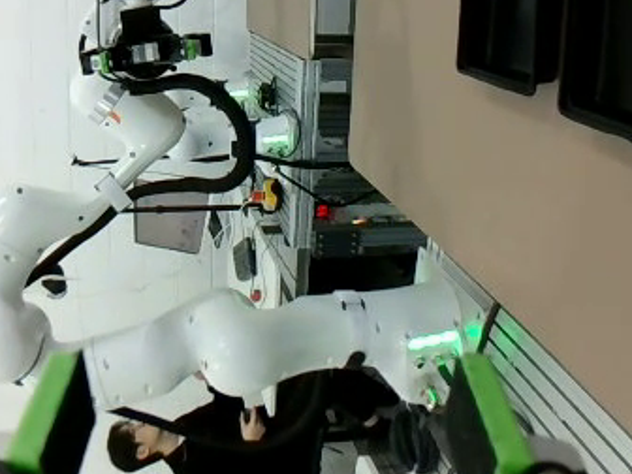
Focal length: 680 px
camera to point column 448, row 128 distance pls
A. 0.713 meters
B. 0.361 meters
A. 0.713 meters
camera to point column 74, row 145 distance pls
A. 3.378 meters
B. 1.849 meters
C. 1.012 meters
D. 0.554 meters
A. 3.378 meters
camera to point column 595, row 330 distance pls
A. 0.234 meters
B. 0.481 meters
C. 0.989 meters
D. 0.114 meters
B. 0.481 meters
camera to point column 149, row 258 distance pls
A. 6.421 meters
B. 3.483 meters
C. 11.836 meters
B. 3.483 meters
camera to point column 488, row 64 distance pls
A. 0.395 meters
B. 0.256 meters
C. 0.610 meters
C. 0.610 meters
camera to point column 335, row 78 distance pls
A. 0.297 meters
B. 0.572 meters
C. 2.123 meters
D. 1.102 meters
C. 2.123 meters
